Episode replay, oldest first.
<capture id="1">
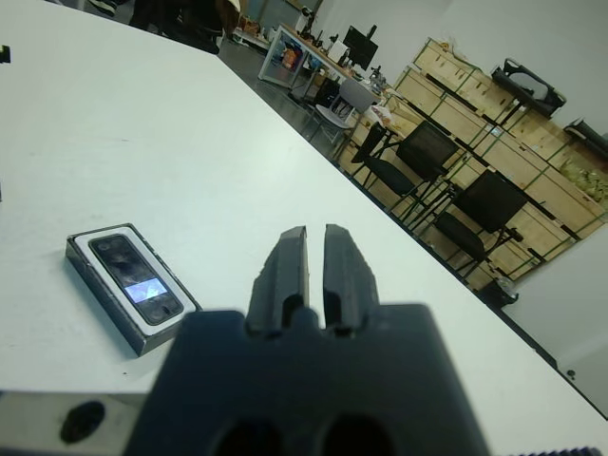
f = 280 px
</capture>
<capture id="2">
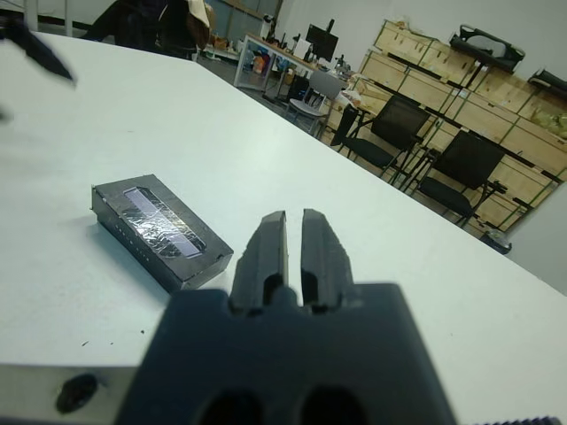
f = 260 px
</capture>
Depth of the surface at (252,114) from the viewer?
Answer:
65.9 cm
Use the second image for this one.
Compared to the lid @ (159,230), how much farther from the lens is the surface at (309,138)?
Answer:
47.1 cm
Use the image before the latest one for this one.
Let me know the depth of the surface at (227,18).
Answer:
173.8 cm
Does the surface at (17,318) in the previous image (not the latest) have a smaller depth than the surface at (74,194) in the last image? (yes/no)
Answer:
yes
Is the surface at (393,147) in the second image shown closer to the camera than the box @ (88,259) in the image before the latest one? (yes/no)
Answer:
no
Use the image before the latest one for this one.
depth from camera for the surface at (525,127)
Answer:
226.0 cm
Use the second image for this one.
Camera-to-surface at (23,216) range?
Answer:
20.6 cm
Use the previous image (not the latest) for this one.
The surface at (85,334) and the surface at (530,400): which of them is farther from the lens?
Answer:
the surface at (530,400)
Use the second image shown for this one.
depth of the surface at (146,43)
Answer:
188.0 cm
